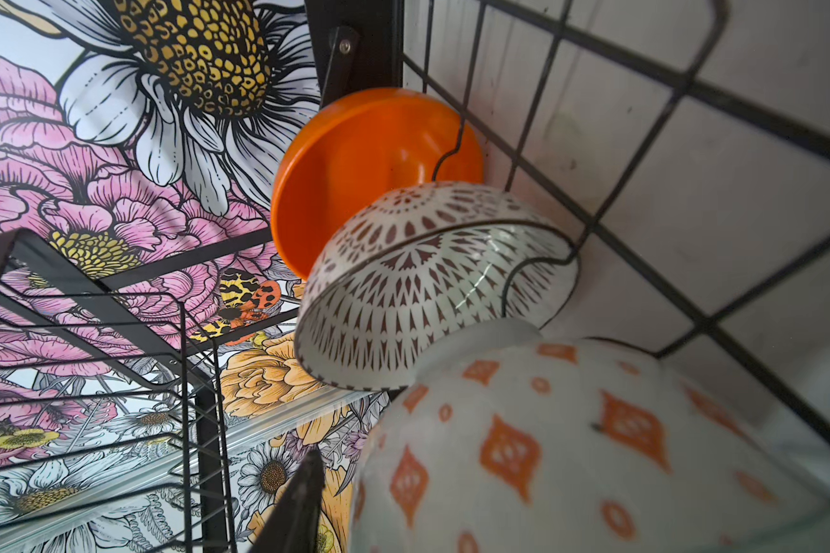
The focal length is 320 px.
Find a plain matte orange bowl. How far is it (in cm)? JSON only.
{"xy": [329, 189], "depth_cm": 17.1}
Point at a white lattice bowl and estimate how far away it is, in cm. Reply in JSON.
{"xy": [408, 276], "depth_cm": 17.2}
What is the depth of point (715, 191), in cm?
7.4
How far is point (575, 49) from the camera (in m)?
0.09
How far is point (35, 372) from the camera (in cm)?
36.9
